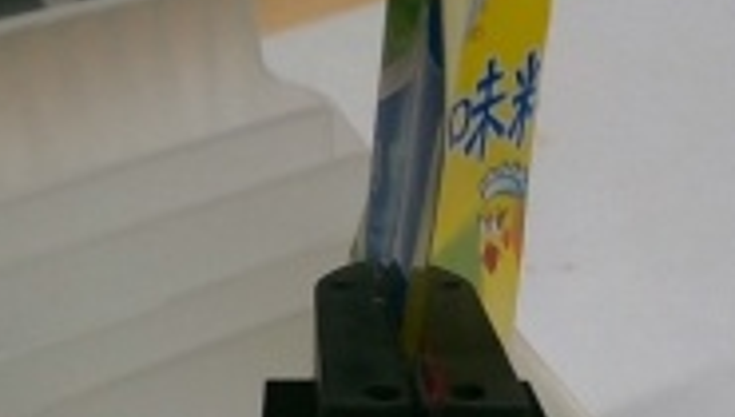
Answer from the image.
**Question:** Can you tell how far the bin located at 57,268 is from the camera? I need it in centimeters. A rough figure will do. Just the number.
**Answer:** 27

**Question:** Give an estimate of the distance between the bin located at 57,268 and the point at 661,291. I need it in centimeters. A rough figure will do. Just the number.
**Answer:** 20

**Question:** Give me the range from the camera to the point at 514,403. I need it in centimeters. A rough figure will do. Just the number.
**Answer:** 8

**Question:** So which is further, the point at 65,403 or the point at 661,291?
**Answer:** point at 661,291

